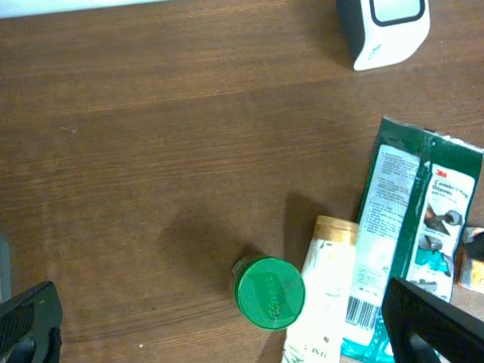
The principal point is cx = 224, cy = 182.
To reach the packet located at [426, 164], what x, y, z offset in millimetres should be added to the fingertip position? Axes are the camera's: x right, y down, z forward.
(264, -56, 327)
